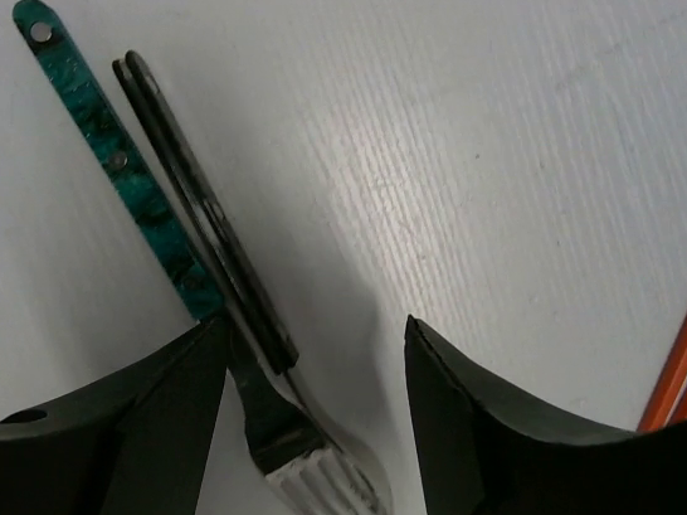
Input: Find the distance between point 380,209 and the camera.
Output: 17.5 cm
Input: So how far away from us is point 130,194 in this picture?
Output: 16.0 cm
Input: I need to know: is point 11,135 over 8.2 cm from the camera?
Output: Yes
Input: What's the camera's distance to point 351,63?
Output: 17.0 cm
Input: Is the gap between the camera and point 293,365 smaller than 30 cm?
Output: Yes
